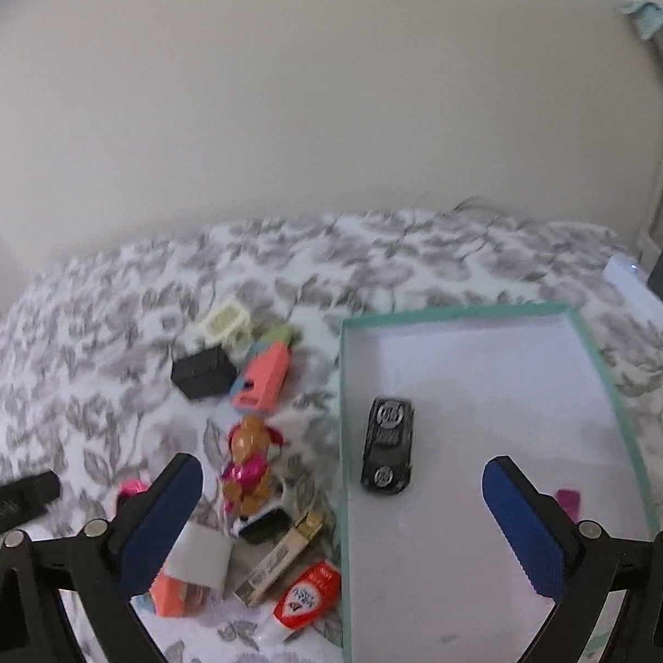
Q1. How much is the distance from the small carton at (279,559) to the black toy car at (388,445)? Measure in centimetres. Just the number.
A1. 10.6

Q2. Depth to the teal-rimmed white box, please. Measure in centimetres. Just the number.
A2. 23.0

Q3. Which is farther away in this picture, the grey card or the black cube?
A3. black cube

Q4. how wide the black toy car is? Measure in centimetres. Just the number.
A4. 3.2

